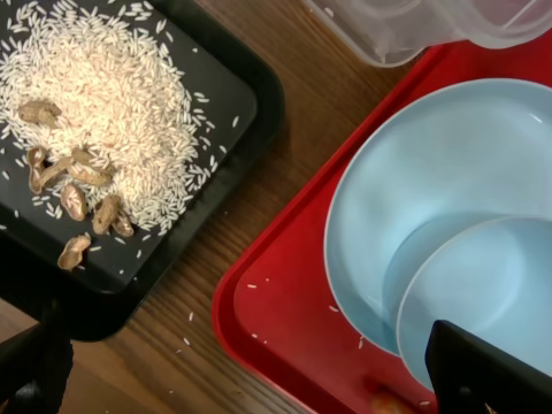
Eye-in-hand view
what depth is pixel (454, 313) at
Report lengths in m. 0.272m
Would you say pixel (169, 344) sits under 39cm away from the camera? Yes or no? Yes
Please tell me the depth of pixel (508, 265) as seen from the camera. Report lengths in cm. 26.8cm
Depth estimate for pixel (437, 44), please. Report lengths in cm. 21.7cm
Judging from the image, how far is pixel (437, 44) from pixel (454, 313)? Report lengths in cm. 18.0cm
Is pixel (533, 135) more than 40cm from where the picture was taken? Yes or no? No
